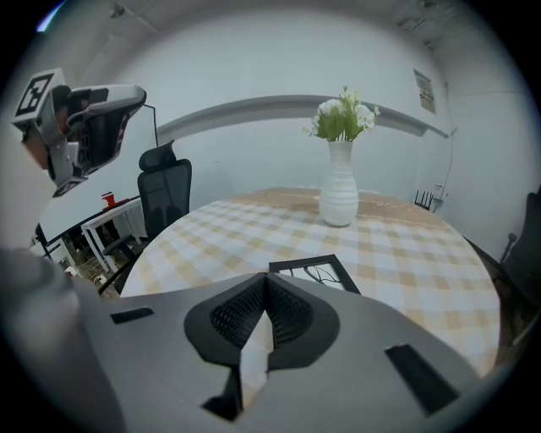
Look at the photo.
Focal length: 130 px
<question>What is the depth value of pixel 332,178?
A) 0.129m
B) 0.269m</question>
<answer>B)</answer>
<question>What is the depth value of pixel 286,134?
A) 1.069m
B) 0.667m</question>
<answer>A)</answer>
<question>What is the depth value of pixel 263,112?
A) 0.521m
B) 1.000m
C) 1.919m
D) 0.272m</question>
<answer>B)</answer>
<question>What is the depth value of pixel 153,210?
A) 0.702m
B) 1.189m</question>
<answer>A)</answer>
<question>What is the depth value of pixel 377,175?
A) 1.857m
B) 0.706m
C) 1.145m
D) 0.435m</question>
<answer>C)</answer>
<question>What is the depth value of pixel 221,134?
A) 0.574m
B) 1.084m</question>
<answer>B)</answer>
